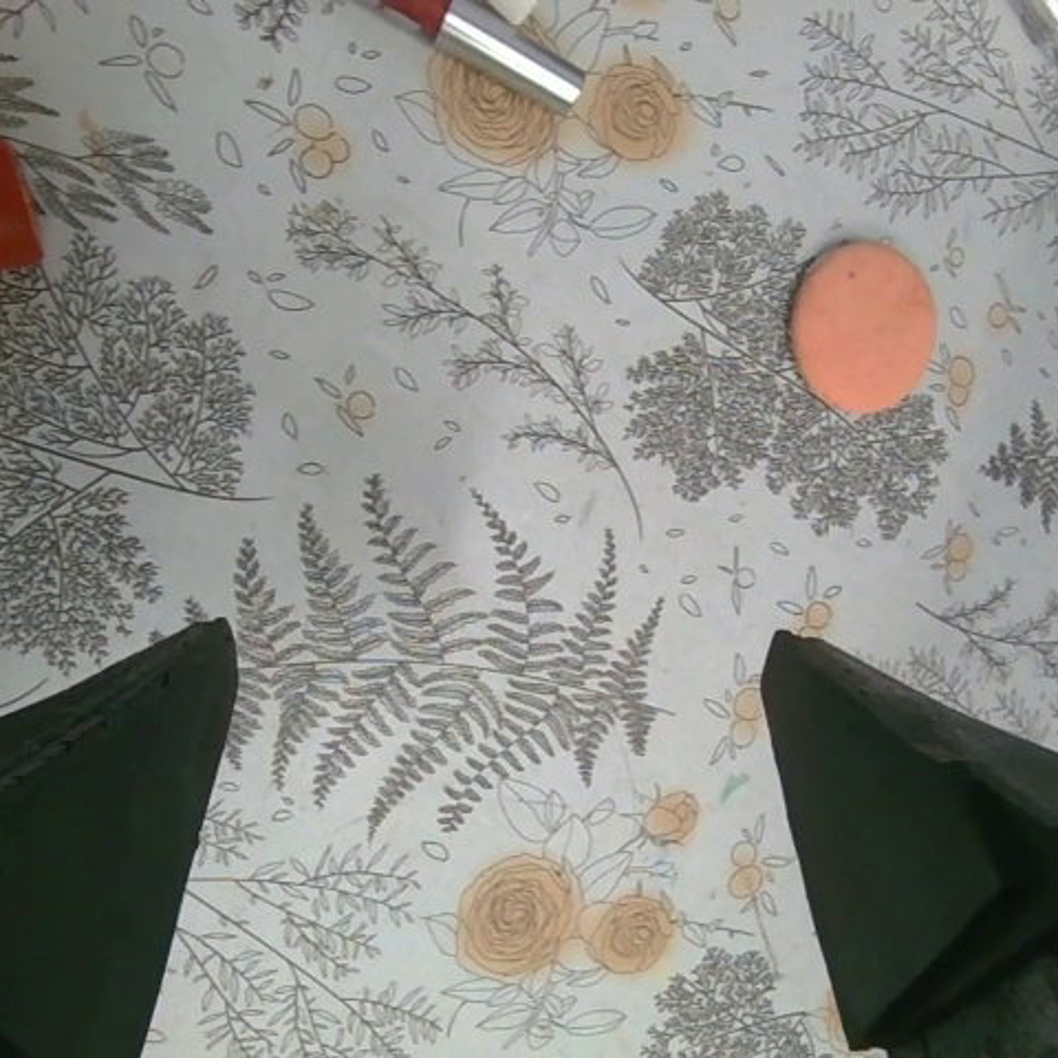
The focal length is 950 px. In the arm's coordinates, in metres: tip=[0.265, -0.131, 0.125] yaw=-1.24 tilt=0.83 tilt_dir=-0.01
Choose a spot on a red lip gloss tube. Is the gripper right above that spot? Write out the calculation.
Red lip gloss tube: pixel (523, 65)
Where the gripper would land: (356, 566)
Offset right in the picture: about 0.042 m
Offset up in the picture: about 0.131 m
Picture right, in the arm's axes = (cos(yaw), sin(yaw)) = (cos(-1.24), sin(-1.24)) = (0.325, -0.946)
Picture up, in the arm's axes = (-sin(yaw), cos(yaw)) = (0.946, 0.325)
Move = offset right * picture right + offset up * picture up = 0.042 * (0.325, -0.946) + 0.131 * (0.946, 0.325) = (0.138, 0.003) m
Target = tip + move = (0.265, -0.131) + (0.138, 0.003) = (0.403, -0.128) m
Length of the move = sqrt(0.138^2 + 0.003^2) = 0.138 m
Lined up (within 0.02 m)? 0.138 >= 0.02, so no
